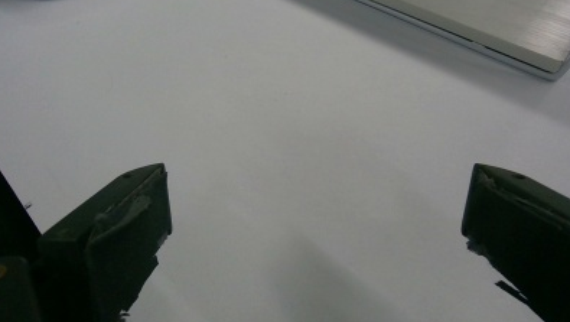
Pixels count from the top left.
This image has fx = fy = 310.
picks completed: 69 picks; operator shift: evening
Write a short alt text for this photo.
Open gripper above a pale surface
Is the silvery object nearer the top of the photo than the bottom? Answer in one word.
Yes
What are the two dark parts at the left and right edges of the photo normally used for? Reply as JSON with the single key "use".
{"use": "gripping and holding objects"}
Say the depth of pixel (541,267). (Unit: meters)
approximately 0.068 meters
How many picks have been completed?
69 picks have been completed.
